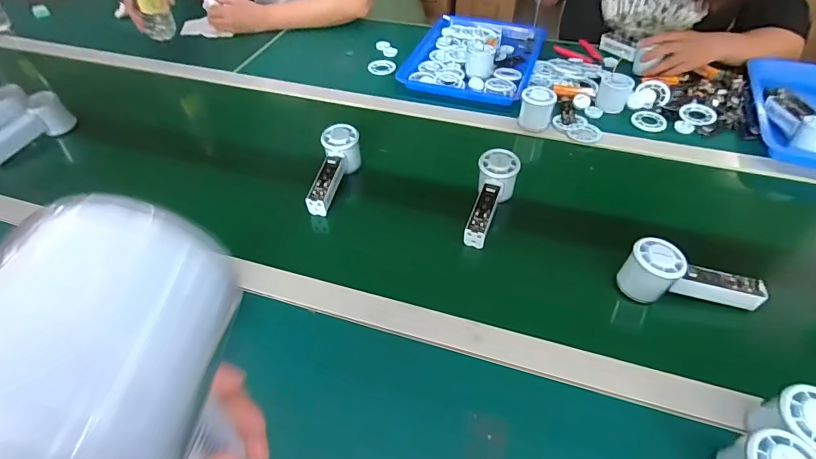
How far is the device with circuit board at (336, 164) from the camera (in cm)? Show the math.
Edges: (345, 123), (323, 217)
Actual size: about 14.9 cm
Size in pixels = sqrt((345 - 323)^2 + (217 - 123)^2) = 97 px
Focal length: about 440 px
Distance from the camera = focal length * actual size / size in pixels = 440 * 14.9 / 97 = 67.6 cm
